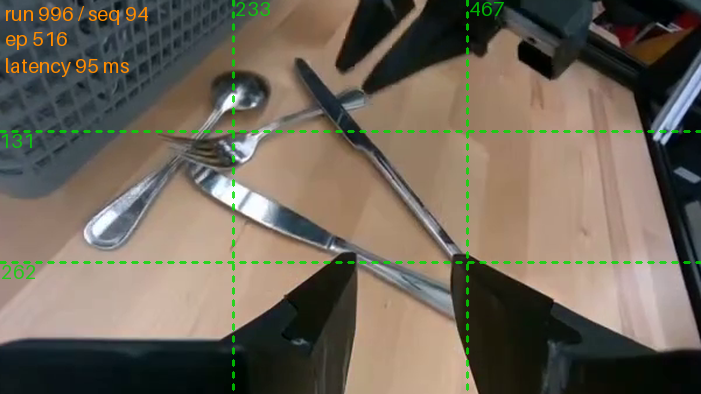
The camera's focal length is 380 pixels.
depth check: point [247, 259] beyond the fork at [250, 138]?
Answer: No.
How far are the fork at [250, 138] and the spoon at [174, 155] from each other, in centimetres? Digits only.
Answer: 5.2
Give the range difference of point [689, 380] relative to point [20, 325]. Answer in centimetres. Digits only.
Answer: -14.1
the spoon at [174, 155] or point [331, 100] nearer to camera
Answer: spoon at [174, 155]
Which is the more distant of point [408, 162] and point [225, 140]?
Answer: point [408, 162]
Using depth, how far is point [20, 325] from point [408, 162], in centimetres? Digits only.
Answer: 26.4
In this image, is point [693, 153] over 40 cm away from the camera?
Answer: Yes.
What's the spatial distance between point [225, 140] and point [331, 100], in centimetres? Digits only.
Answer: 9.9
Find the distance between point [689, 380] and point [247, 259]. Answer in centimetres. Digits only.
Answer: 21.6
